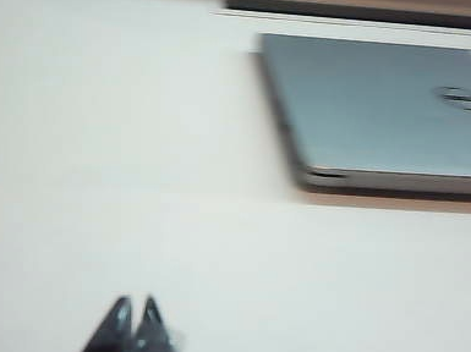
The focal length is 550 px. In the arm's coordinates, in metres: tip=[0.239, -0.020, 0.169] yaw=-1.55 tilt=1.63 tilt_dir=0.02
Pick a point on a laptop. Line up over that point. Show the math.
Laptop: at (377, 116)
Spot straight below the gripper: below the image
Error right in the image ≈ 0.167 m
Error up in the image ≈ 0.315 m
Image right, in the arm's axes = (cos(yaw), sin(yaw)) = (cos(-1.55), sin(-1.55)) = (0.021, -1.000)
Image up, in the arm's axes = (-sin(yaw), cos(yaw)) = (1.000, 0.021)
Move = error right × image right + error up × image up = 0.167 × (0.021, -1.000) + 0.315 × (1.000, 0.021) = (0.319, -0.160) m
Goal = tip + move = (0.239, -0.020) + (0.319, -0.160) = (0.558, -0.180) m
Distance to move = √(0.319² + (-0.160)²) = 0.357 m
Lined up before moving (within 0.02 m)? 0.357 ≥ 0.02, so no
